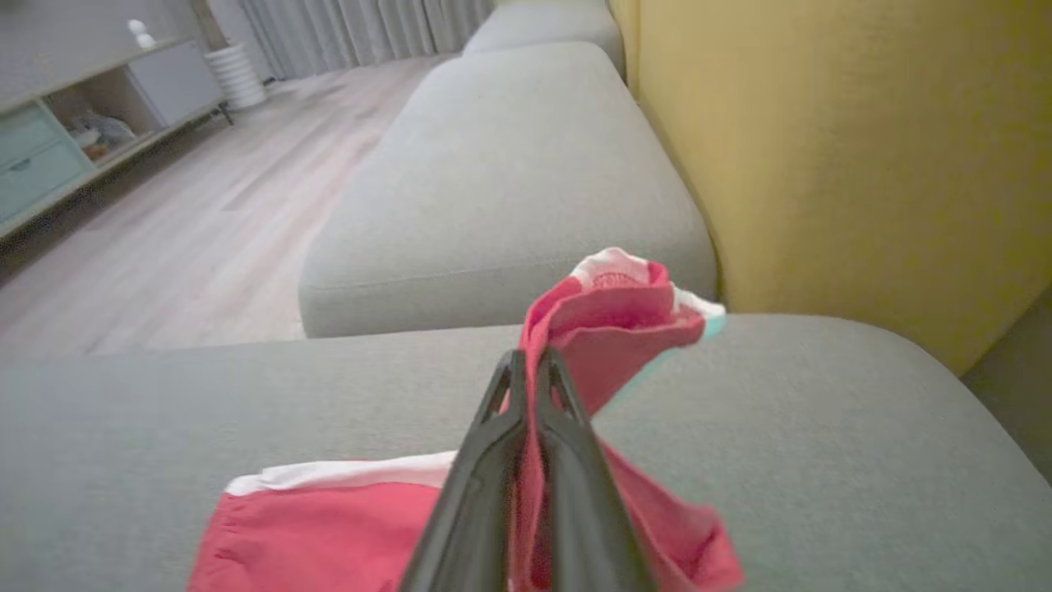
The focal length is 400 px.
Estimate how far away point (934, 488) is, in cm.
22.4
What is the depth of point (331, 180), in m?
1.589
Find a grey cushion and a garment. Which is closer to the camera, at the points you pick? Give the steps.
Grey cushion: at (516, 178), depth ≈ 57.1 cm
Garment: at (316, 527), depth ≈ 19.9 cm
Compare the depths: 19.9 < 57.1
Closer: garment
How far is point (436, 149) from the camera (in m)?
0.677
